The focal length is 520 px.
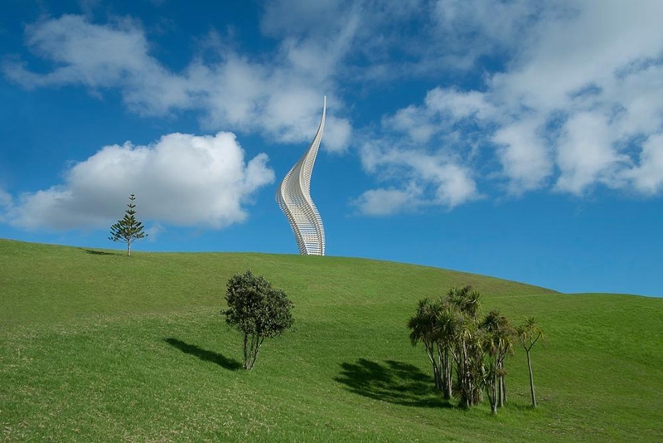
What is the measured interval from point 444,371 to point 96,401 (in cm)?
2431

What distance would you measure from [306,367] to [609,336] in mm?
36732

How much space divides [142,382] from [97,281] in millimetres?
41406

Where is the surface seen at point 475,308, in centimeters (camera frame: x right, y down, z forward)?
(1175, 707, 4222)

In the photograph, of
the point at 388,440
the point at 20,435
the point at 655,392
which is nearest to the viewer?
the point at 20,435

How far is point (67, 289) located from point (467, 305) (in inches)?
1790

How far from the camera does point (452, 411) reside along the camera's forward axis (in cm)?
3528

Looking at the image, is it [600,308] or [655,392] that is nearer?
[655,392]

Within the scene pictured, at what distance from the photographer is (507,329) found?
127ft

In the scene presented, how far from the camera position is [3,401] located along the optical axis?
22.7 m

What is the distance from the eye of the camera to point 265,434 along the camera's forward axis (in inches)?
902

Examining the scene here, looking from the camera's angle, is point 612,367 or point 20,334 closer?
point 20,334

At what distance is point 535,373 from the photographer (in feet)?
153

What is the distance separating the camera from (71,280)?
211ft

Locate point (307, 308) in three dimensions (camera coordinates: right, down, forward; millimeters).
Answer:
(-2903, 10285, 61375)

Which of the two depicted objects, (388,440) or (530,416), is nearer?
(388,440)

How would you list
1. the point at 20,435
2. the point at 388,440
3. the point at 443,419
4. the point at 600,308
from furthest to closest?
the point at 600,308 → the point at 443,419 → the point at 388,440 → the point at 20,435

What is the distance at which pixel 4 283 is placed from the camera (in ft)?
197

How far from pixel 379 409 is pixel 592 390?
21.1m

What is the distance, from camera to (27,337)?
118 ft

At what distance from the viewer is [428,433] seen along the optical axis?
27.0 m

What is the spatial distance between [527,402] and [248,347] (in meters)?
22.9

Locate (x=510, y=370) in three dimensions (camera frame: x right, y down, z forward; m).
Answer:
(16.24, 13.47, 46.78)
